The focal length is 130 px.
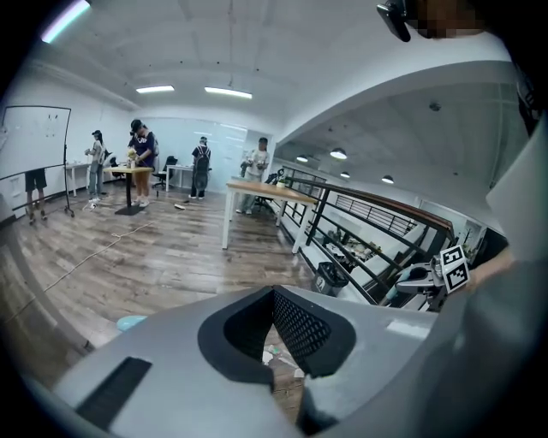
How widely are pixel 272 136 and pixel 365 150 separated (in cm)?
373.0

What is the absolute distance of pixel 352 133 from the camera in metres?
3.541

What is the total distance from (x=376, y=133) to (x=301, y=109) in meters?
2.578

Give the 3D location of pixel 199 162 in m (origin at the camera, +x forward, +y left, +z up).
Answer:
(2.667, 1.703, 1.360)

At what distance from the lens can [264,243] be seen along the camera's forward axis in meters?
1.790

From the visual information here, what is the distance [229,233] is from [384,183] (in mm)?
7576

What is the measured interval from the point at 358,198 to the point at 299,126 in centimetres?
231.3

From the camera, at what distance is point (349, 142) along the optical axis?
13.603 ft

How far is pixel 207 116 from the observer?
130.90 inches

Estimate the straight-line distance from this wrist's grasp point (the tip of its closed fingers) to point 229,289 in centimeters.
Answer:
104.5

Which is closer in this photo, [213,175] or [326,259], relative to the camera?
[326,259]

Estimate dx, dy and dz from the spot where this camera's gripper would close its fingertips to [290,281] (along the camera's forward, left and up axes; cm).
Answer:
(108.9, -17.0, -55.9)

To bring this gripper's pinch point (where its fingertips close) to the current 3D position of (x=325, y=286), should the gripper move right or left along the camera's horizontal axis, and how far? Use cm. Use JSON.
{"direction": "right", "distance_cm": 44.2}

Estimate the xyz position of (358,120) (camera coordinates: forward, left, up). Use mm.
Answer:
(2769, -2461, 2872)

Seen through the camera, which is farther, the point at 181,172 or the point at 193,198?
the point at 181,172

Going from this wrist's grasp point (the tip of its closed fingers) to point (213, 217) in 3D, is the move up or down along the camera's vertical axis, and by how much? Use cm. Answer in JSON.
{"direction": "up", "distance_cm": 9.2}

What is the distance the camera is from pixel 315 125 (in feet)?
7.063

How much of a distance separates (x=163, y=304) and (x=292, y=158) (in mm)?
7498

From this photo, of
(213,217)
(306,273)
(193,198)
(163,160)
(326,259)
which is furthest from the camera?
(163,160)

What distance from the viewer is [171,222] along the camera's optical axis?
5.365 ft

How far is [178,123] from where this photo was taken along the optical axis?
314.6 cm

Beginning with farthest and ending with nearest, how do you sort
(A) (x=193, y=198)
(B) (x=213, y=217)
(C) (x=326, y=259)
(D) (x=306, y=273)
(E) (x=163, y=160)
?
(E) (x=163, y=160) > (A) (x=193, y=198) > (B) (x=213, y=217) > (C) (x=326, y=259) > (D) (x=306, y=273)

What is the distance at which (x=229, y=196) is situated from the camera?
1.224m

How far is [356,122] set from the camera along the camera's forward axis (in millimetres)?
2896

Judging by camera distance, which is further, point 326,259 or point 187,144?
point 187,144

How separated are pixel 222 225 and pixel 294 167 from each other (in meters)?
6.330

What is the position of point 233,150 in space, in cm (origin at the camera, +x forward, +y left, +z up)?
(391.7, 130.4, 232.9)
